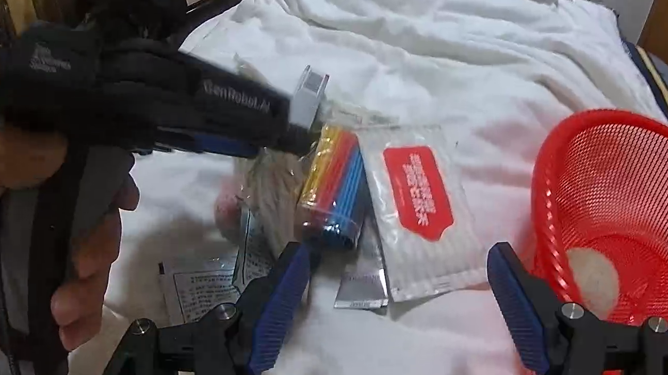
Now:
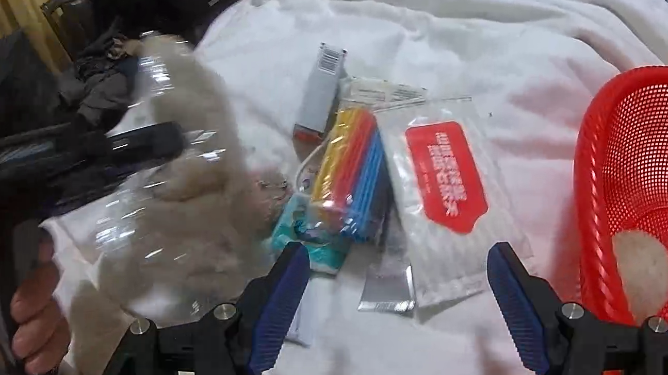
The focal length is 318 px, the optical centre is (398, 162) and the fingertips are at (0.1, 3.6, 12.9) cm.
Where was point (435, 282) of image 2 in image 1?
[408, 282]
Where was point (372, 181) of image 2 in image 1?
[353, 191]
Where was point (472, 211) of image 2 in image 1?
[440, 223]
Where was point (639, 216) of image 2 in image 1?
[588, 240]
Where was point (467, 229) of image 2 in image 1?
[436, 238]
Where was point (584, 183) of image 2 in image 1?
[541, 206]
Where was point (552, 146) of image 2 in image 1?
[508, 175]
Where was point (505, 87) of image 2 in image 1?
[470, 121]
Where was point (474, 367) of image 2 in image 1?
[444, 361]
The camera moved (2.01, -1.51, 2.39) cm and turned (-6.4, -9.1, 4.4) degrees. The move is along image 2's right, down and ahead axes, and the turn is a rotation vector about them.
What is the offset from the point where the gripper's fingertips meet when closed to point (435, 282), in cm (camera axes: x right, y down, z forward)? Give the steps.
Same point in image 1: (408, 282)
Lens distortion: small
With the camera's turn undone = (408, 282) rotated by (6.4, 9.1, -4.4) degrees = (466, 242)
Parallax in y = 242 - 282 = -40 px
Pixels from centre = 242 - 162 = 80 px
Depth = (focal length × move down - pixels from centre × move ahead) / parallax = (318 × (-1.51) - 80 × 2.39) / (-40) = (-480.18 - 191.2) / (-40) = -671.38 / (-40) = 16.8 cm
Right of the camera ≈ 2.1 cm
Down from the camera ≈ 6.7 cm
Offset = (right, down, depth) - fingertips = (2.1, 6.7, 16.8) - (0.1, 3.6, 12.9) = (2.0, 3.1, 3.9) cm
Between the fingers? no
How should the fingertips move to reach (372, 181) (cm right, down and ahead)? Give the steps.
Same point in image 1: (353, 191)
Lens distortion: small
With the camera's turn undone = (353, 191) rotated by (6.4, 9.1, -4.4) degrees = (405, 157)
Parallax in x = 405 - 372 = 33 px
Pixels from centre = 405 - 398 = 7 px
Depth = (focal length × move right - pixels from centre × move ahead) / parallax = (318 × 2.01 - 7 × 2.39) / 33 = (639.18 - 16.73) / 33 = 622.45 / 33 = 18.9 cm
Right of the camera = (x - centre x) × depth / focal length = (372 - 398) × 18.9 / 318 = -1.5 cm
Down from the camera = (y - centre y) × depth / focal length = (181 - 162) × 18.9 / 318 = 1.1 cm
Offset = (right, down, depth) - fingertips = (-1.5, 1.1, 18.9) - (0.1, 3.6, 12.9) = (-1.6, -2.5, 6.0) cm
Between the fingers? no
